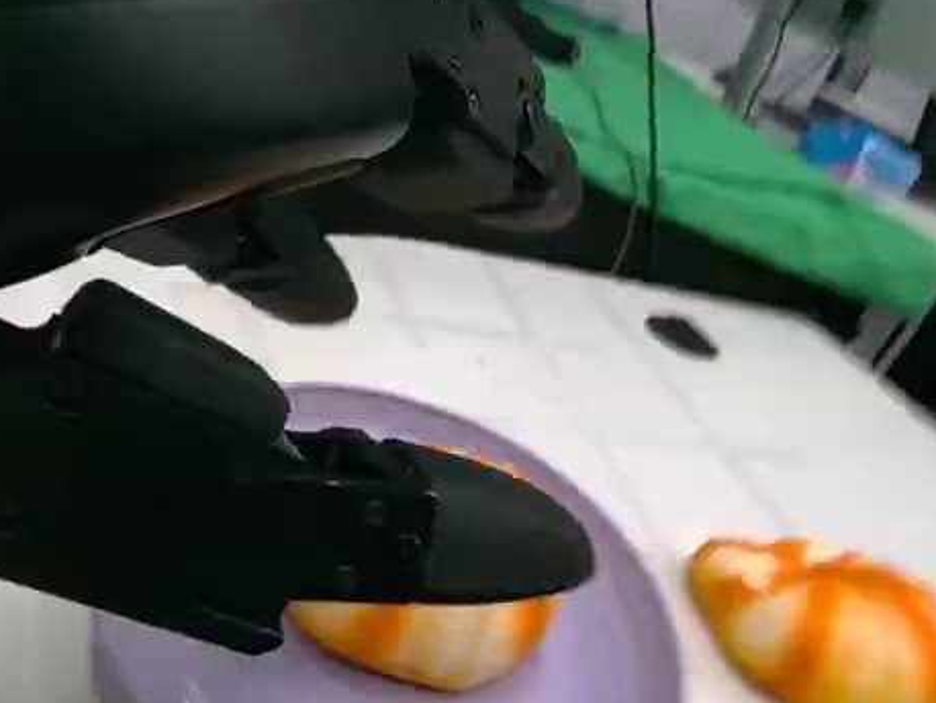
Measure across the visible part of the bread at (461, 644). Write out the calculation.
Actual size ~ 7.3 cm
Opposite edges: (320, 648), (543, 642)
Apparent size = sqrt((543 - 320)**2 + (648 - 642)**2) = 223 px
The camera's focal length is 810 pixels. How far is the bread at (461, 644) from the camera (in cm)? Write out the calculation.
Depth = focal length * actual size / apparent size = 810 * 7.3 / 223 = 26.5 cm
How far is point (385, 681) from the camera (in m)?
0.254
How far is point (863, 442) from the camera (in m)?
0.532
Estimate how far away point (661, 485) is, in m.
0.409
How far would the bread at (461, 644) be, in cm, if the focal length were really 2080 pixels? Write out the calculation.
Depth = focal length * actual size / apparent size = 2080 * 7.3 / 223 = 68.1 cm
